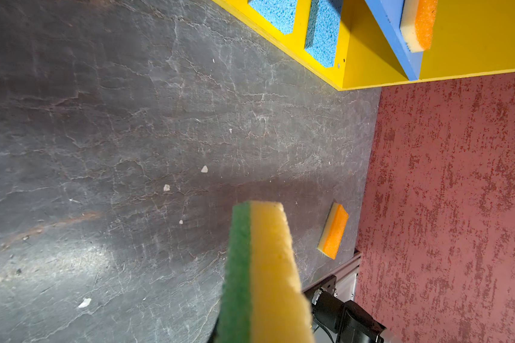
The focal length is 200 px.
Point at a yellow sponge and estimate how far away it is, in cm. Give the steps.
Pixel: (329, 245)
Endpoints: (325, 254), (342, 206)
Size in the image = √((342 − 325)² + (254 − 206)²) = 51 px
Physical size ≈ 11.8 cm
Distance = focal length × physical size / size in the image = 200 × 11.8 / 51 = 46.3 cm
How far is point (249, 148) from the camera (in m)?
0.30
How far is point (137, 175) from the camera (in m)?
0.20
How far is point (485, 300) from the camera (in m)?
0.51
